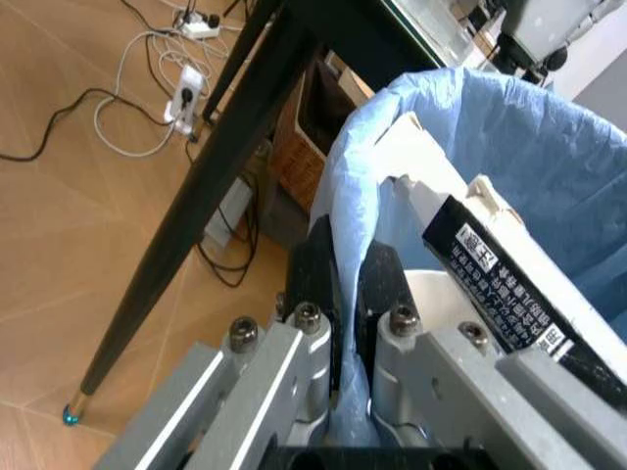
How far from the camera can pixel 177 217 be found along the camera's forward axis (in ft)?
1.32

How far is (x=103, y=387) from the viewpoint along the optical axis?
0.69 m

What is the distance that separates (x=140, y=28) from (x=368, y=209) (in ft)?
5.00

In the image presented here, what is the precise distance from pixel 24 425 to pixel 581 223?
0.87 metres

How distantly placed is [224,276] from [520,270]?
38.43 inches

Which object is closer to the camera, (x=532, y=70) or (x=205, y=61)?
(x=532, y=70)

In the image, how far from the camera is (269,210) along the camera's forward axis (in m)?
1.18

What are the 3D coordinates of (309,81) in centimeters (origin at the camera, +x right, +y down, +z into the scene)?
(-1.7, -44.7, 119.3)

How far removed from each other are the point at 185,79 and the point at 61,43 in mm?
398

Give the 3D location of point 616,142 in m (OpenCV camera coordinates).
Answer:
(0.166, -0.039, 0.171)

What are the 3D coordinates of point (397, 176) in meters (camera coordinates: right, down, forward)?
(0.035, -0.019, 0.131)

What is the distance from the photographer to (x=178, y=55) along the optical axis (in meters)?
1.36

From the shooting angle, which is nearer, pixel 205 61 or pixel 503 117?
pixel 503 117

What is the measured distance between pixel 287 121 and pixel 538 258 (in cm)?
110.9

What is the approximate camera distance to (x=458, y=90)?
0.17 meters

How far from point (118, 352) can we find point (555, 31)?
4.671 ft

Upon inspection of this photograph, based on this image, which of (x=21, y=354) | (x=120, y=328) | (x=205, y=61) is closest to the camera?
(x=120, y=328)

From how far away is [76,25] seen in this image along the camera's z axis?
1087 mm

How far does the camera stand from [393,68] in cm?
25.1

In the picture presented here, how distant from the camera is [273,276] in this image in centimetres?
114.0

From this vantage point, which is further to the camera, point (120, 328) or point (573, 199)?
point (120, 328)

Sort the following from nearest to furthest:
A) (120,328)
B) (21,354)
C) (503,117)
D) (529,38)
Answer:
1. (503,117)
2. (120,328)
3. (21,354)
4. (529,38)

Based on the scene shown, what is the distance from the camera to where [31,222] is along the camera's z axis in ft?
2.45
